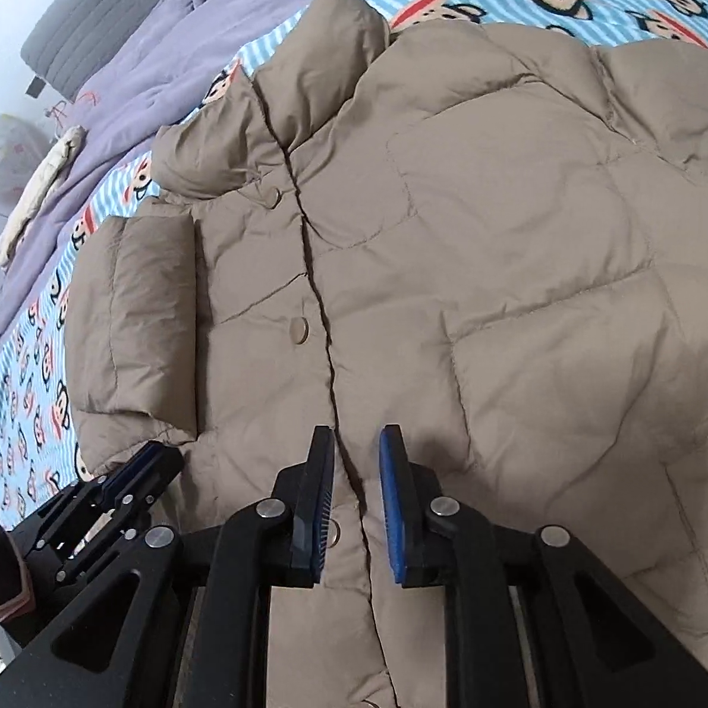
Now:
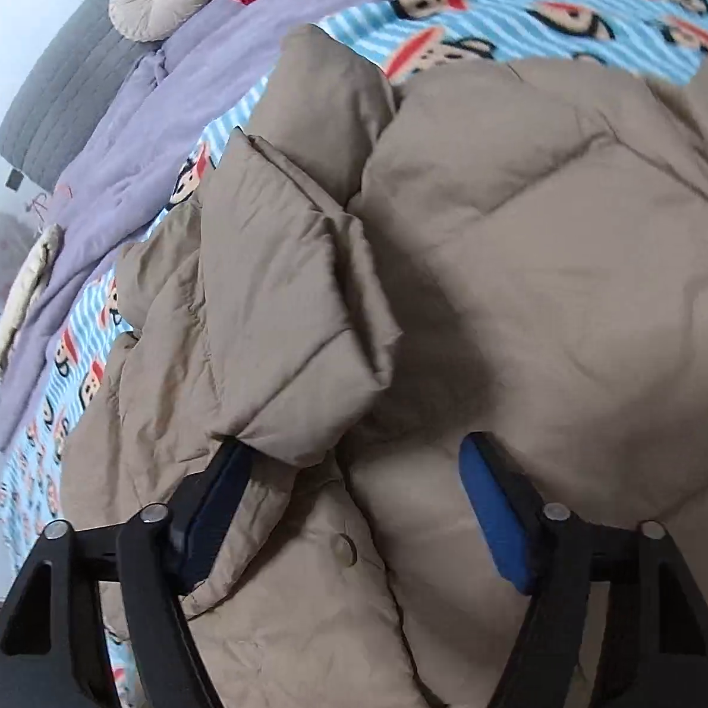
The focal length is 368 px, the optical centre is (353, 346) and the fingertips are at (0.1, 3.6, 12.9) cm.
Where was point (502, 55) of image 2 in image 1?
[487, 19]
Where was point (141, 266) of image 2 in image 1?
[180, 140]
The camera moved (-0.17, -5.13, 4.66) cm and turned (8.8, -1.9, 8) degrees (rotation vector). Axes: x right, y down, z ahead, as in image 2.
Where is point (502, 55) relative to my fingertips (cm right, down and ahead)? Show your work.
Same point in image 1: (487, 19)
Lens distortion: too large to triangulate
Estimated depth: about 17.9 cm
Right of the camera: about 10.3 cm
Down from the camera: about -20.2 cm
From the fingertips = (right, down, depth) - fingertips = (10.3, -20.2, 17.9) - (0.1, 3.6, 12.9) = (10.2, -23.8, 5.0) cm
Between the fingers? no
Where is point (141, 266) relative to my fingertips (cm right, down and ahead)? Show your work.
Same point in image 1: (180, 140)
Lens distortion: too large to triangulate
Estimated depth: about 20.2 cm
Right of the camera: about -13.5 cm
Down from the camera: about -5.1 cm
From the fingertips = (right, down, depth) - fingertips = (-13.5, -5.1, 20.2) - (0.1, 3.6, 12.9) = (-13.6, -8.7, 7.3) cm
Between the fingers? no
